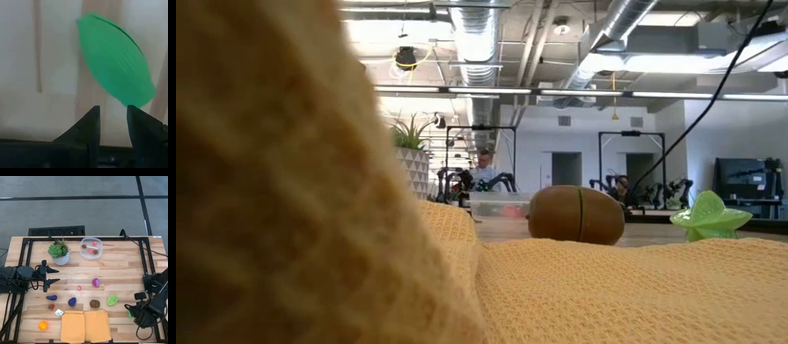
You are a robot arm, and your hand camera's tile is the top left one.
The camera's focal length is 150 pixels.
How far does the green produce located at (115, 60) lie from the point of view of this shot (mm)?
117 millimetres
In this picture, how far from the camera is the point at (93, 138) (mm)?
69 millimetres
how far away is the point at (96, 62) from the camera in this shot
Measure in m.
0.119 metres
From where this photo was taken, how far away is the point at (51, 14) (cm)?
14.4 centimetres
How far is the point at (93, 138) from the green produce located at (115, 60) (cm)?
6.7 centimetres
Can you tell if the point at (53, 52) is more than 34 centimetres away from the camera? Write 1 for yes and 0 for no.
0
